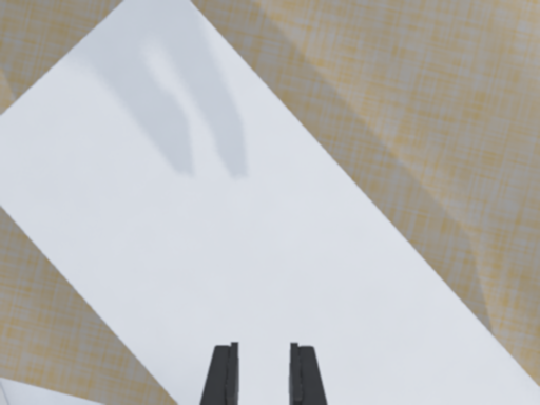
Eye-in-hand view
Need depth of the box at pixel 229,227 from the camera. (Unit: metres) 0.197
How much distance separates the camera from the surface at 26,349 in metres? 0.278
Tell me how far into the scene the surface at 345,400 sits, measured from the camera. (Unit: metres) 0.197
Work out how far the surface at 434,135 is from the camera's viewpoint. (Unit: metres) 0.270
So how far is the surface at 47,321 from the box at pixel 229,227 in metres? 0.143
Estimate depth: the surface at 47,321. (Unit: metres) 0.278
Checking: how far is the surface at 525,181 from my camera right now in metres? 0.269
